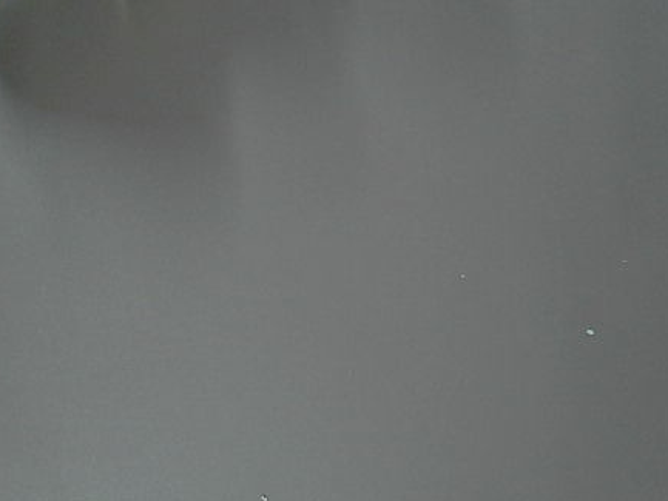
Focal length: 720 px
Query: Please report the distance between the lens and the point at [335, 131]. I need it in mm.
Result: around 353 millimetres
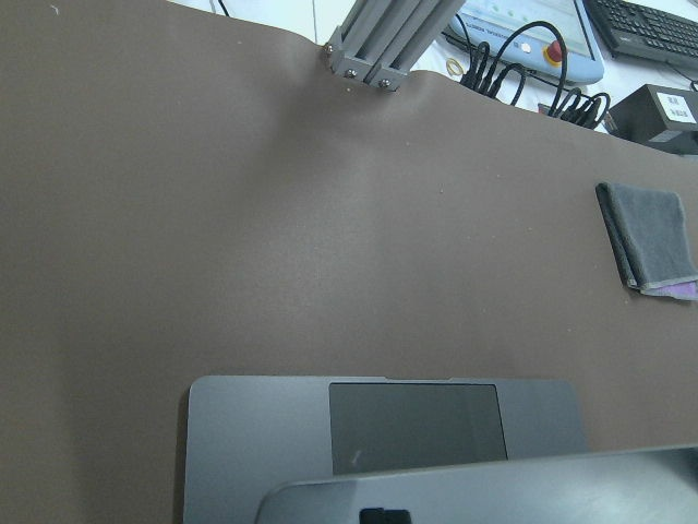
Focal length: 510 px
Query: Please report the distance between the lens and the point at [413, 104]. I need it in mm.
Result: around 456 millimetres
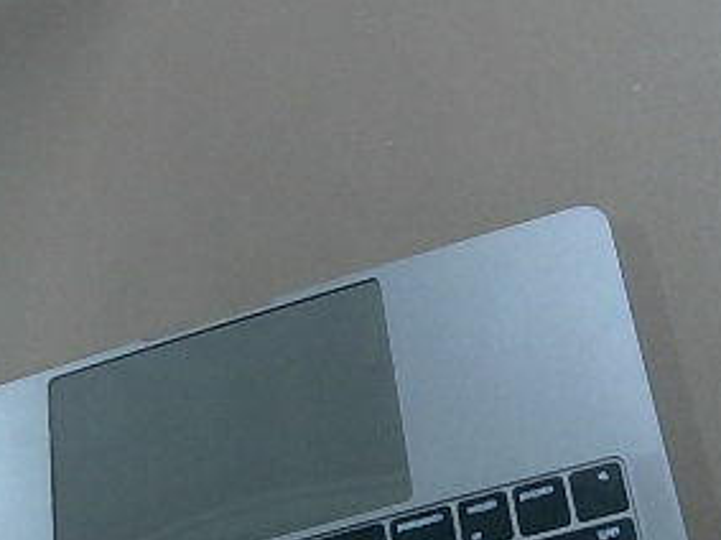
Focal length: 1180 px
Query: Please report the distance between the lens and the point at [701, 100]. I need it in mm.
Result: around 413 millimetres
